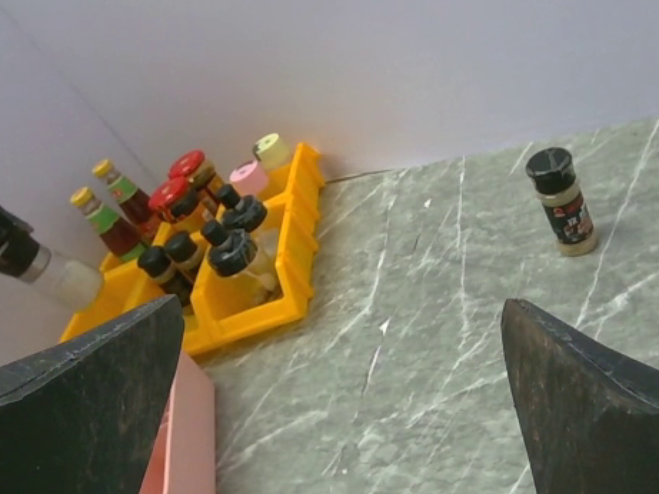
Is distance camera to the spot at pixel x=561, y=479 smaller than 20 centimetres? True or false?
True
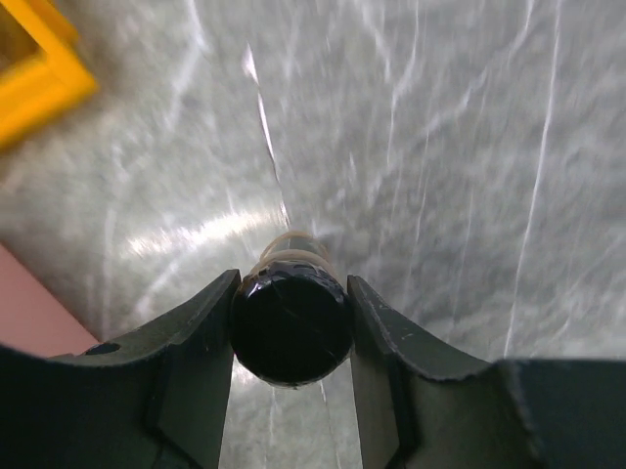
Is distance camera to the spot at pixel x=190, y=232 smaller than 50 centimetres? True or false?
True
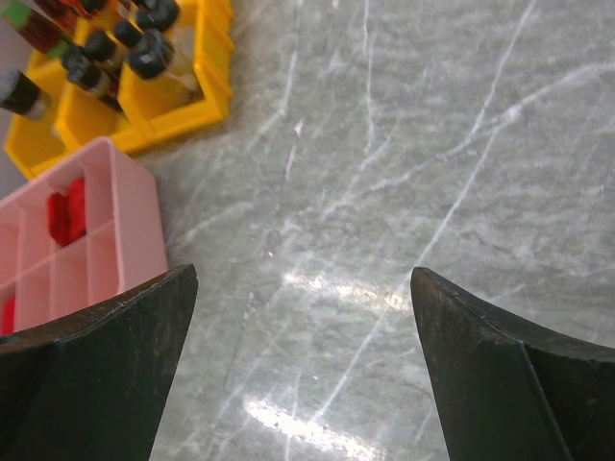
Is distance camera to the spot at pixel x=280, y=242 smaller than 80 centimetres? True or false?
True
